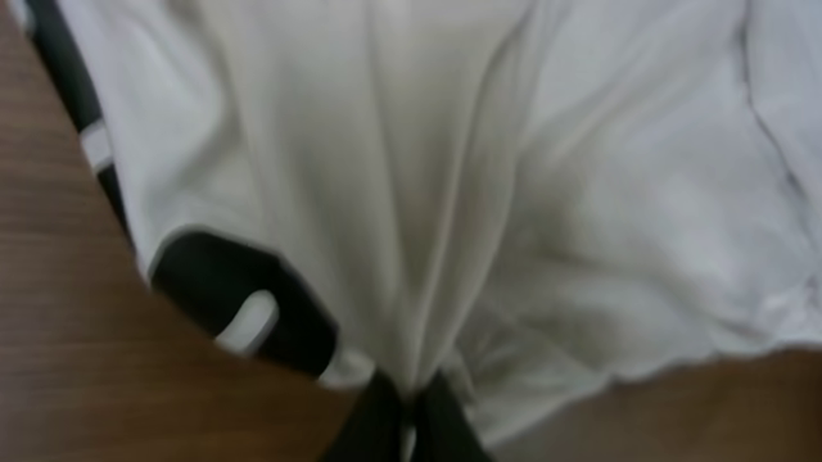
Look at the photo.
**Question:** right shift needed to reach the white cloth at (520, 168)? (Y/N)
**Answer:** Y

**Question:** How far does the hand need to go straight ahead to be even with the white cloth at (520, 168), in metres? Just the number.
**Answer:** 0.078

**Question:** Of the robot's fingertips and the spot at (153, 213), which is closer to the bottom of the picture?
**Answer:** the robot's fingertips

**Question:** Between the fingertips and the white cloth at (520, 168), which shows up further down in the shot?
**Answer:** the fingertips

